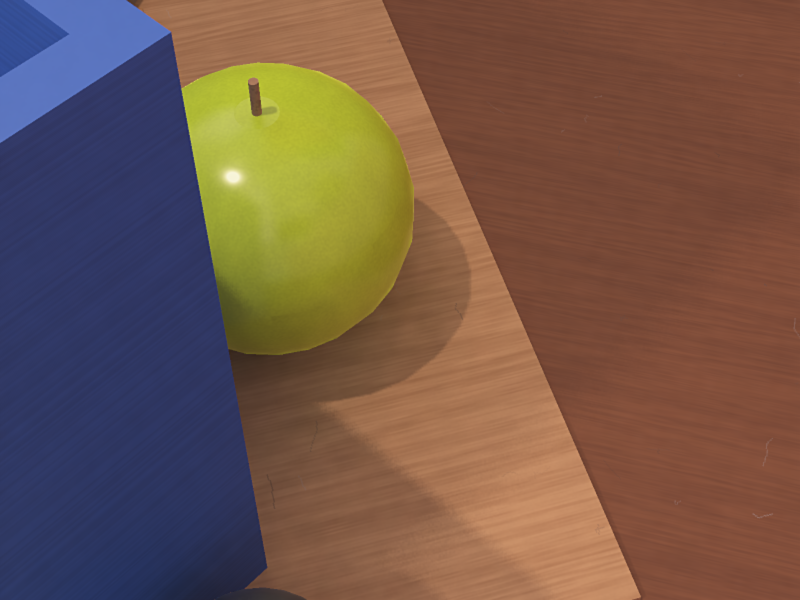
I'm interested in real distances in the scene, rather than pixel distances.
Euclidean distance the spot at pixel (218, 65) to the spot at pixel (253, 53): 12 millimeters
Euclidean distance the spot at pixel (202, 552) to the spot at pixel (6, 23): 132 millimeters
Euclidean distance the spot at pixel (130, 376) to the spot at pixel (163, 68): 61 millimeters
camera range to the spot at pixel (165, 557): 274 millimeters
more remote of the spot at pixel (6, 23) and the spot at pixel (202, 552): The spot at pixel (202, 552)
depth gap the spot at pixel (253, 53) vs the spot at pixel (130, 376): 203 millimeters
